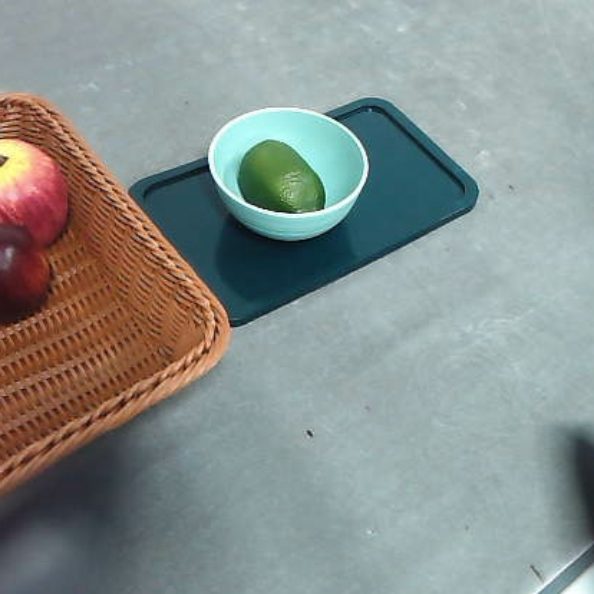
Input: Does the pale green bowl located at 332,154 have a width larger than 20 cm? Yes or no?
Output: no
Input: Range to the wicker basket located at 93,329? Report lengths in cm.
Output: roughly 44.5 cm
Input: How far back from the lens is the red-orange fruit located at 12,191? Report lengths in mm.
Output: roughly 429 mm
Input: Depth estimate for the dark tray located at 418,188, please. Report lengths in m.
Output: roughly 0.570 m
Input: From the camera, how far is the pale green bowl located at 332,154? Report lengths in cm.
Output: roughly 52.8 cm
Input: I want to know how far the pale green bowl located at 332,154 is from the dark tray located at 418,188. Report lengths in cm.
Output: roughly 8.8 cm
